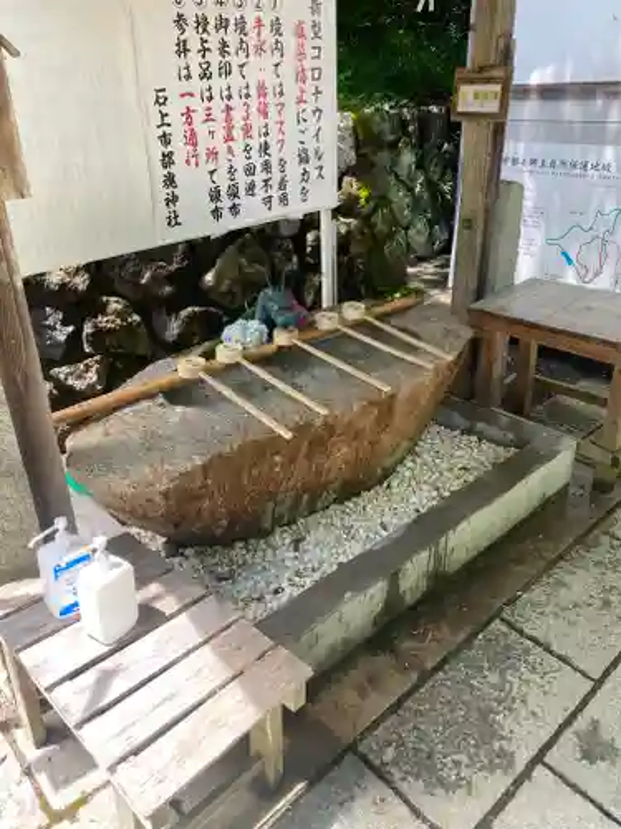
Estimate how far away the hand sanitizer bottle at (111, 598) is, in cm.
204.3
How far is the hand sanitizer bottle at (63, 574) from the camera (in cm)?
214.8
